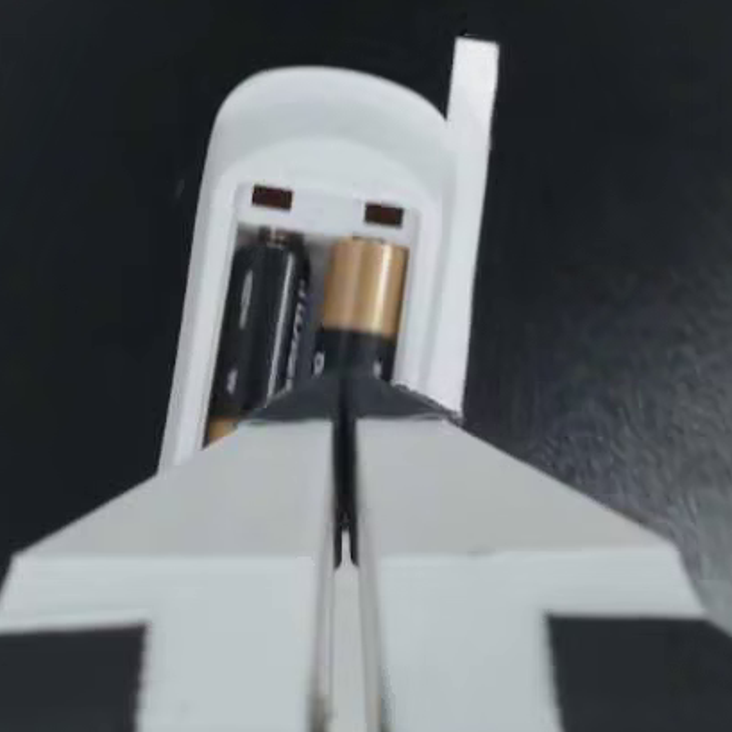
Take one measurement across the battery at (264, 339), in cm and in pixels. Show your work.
Actual span ≈ 1.4 cm
Opposite edges: (220, 333), (298, 345)
Span in pixels = √((298 - 220)² + (345 - 333)²) = 79 px
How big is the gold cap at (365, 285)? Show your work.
Actual span ≈ 1.4 cm
Opposite edges: (326, 280), (402, 291)
Span in pixels = √((402 - 326)² + (291 - 280)²) = 77 px
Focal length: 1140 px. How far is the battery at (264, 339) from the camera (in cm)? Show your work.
Distance = focal length × actual span / span in pixels = 1140 × 1.4 / 79 = 20.2 cm
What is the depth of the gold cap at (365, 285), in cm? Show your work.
Distance = focal length × actual span / span in pixels = 1140 × 1.4 / 77 = 20.7 cm
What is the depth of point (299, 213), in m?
0.208
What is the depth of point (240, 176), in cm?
20.7
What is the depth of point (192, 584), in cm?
6.5
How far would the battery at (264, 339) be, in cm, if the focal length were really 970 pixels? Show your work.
Distance = focal length × actual span / span in pixels = 970 × 1.4 / 79 = 17.2 cm
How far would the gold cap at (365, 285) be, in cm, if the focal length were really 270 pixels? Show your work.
Distance = focal length × actual span / span in pixels = 270 × 1.4 / 77 = 4.9 cm
